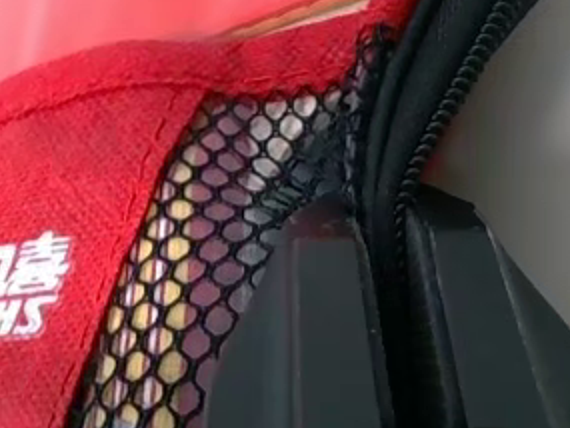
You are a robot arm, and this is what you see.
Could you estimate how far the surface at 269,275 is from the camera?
Around 8 centimeters

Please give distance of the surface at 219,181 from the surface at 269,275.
Around 3 centimeters

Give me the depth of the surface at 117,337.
Around 10 centimeters

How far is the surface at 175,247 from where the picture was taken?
Around 10 centimeters

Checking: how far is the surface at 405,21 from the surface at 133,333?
Around 5 centimeters

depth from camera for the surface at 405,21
Around 9 centimeters

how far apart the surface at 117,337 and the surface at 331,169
Around 4 centimeters

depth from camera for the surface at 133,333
Around 10 centimeters

